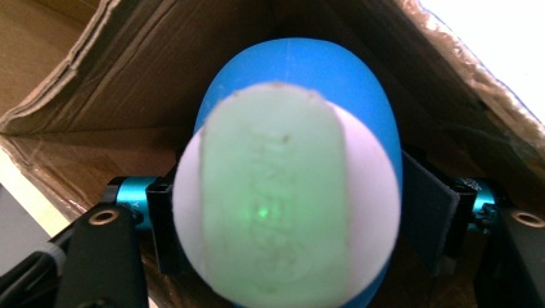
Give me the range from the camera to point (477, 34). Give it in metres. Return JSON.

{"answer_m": 0.209}

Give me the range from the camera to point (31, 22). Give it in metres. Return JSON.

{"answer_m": 0.138}

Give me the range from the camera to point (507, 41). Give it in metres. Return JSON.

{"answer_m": 0.207}

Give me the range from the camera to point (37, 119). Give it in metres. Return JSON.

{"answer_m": 0.081}

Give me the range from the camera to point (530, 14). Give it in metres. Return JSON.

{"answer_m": 0.203}

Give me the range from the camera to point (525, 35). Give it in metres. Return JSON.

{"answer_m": 0.205}

